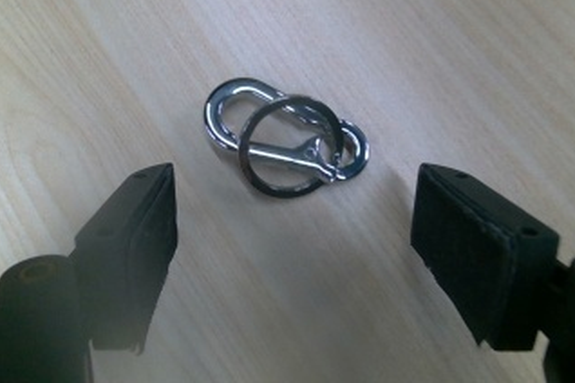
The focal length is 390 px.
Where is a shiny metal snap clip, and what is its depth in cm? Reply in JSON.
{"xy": [304, 159], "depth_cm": 11.5}
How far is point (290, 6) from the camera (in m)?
0.12
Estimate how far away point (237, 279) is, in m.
0.12
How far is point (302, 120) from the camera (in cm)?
11.7
